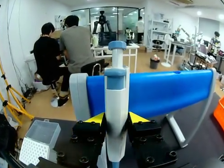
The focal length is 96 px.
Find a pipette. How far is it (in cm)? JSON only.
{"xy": [116, 113], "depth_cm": 9.1}
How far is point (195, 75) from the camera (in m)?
0.127
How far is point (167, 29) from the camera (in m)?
3.825
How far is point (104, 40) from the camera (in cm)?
168.0
